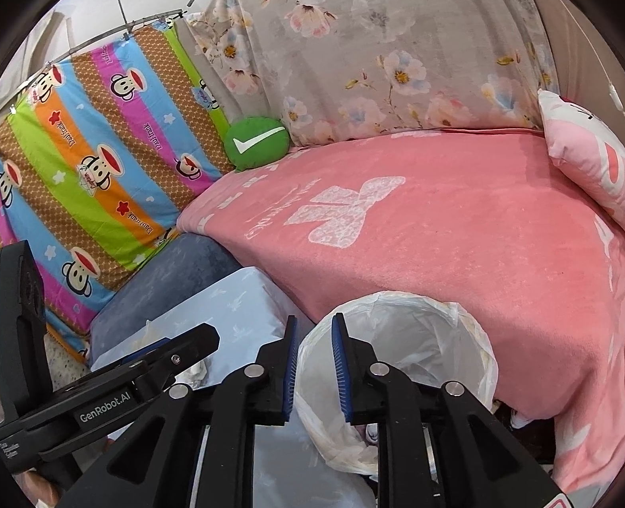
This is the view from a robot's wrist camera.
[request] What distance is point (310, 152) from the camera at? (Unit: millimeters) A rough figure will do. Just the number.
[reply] 1059
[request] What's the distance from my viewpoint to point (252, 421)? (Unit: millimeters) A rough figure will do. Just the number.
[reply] 64
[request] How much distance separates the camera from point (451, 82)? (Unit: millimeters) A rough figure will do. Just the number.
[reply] 540
